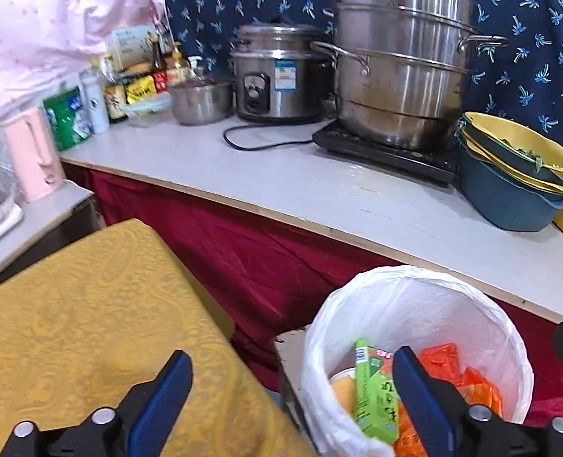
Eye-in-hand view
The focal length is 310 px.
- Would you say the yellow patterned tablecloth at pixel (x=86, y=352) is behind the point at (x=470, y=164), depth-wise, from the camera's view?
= No.
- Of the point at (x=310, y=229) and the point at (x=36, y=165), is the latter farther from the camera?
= Yes.
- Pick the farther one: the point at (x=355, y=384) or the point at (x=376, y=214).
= point at (x=376, y=214)
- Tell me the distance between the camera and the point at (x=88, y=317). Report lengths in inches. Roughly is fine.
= 13
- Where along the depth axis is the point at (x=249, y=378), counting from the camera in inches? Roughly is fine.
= 11
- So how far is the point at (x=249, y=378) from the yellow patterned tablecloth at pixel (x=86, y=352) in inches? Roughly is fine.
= 8
